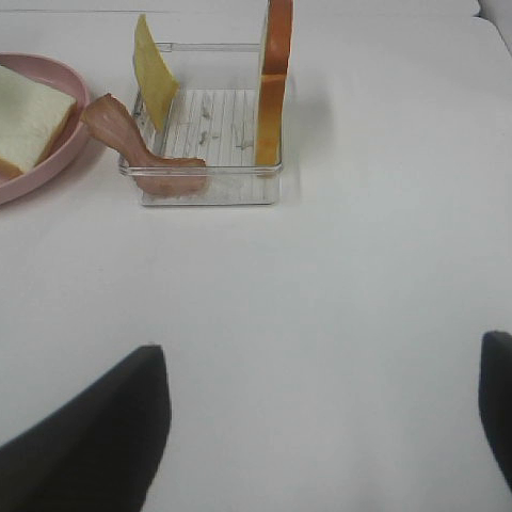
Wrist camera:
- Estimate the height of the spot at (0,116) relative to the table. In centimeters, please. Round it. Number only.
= 3
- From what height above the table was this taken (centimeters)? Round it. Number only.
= 34
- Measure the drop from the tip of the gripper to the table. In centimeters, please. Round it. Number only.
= 23
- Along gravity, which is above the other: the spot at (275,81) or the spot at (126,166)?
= spot at (275,81)
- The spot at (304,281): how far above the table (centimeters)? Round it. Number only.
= 0
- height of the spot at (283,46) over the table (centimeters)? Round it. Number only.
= 12
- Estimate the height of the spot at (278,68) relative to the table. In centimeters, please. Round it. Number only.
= 11
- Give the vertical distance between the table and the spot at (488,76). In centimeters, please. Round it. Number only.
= 0
